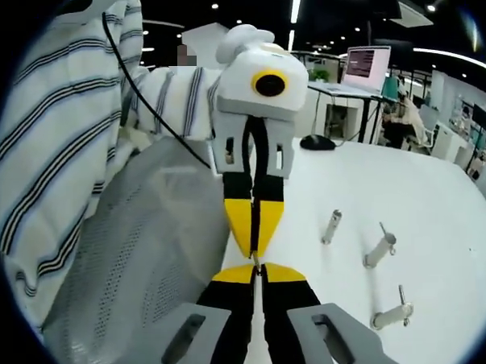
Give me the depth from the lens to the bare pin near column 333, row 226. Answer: 20.2 cm.
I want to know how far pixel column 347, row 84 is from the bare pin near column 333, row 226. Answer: 83.2 cm.
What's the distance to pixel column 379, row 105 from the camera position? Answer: 123.7 cm.
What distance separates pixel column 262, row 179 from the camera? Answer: 14.0 cm.
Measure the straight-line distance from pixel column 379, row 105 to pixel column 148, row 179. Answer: 203.3 cm.
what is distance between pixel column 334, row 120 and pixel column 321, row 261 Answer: 229.7 cm.
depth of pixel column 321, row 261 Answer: 20.4 cm.
